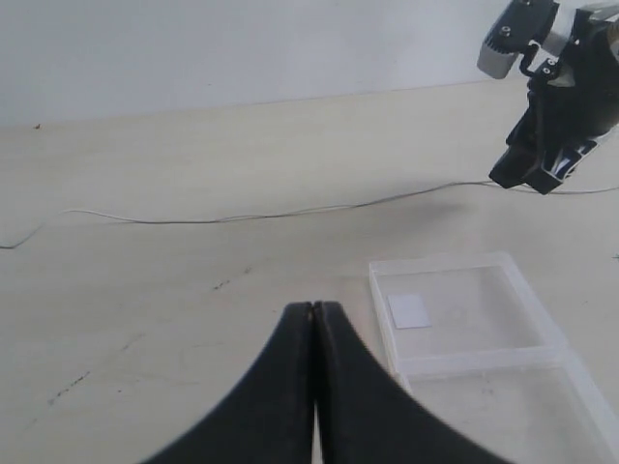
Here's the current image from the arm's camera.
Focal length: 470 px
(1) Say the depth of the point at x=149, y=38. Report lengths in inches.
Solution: 23.2 inches
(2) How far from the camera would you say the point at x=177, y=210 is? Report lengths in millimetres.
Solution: 466 millimetres
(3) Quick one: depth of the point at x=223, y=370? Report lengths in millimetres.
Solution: 315 millimetres
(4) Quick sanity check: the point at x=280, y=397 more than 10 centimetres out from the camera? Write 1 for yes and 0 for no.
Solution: 0
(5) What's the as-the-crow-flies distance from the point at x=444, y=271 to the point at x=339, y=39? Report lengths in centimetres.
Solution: 37.3 centimetres
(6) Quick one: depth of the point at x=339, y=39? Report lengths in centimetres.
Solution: 62.6 centimetres
